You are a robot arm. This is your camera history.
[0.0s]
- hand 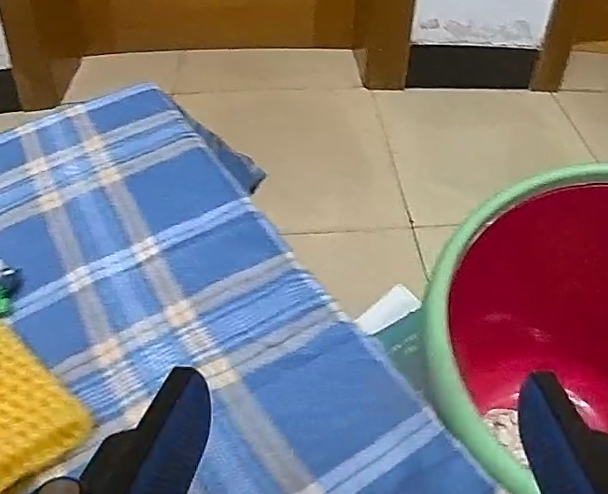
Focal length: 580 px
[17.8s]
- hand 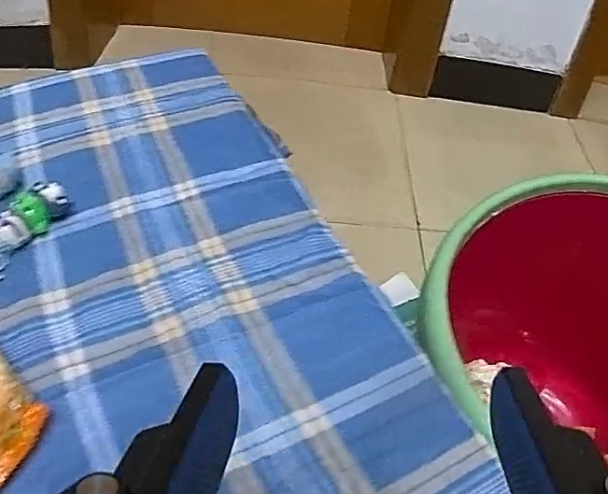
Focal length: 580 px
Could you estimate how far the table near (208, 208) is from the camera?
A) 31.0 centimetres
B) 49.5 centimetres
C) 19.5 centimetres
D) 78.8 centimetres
A
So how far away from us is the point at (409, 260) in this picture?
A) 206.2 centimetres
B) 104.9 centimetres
B
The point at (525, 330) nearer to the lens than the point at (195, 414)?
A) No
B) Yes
A
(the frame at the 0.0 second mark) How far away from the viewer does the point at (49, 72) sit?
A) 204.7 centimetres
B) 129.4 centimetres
B
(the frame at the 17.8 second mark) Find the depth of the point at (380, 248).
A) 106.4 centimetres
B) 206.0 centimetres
A
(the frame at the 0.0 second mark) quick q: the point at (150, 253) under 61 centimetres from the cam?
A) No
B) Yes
B
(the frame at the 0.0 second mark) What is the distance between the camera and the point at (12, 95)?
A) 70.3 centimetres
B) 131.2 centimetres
B
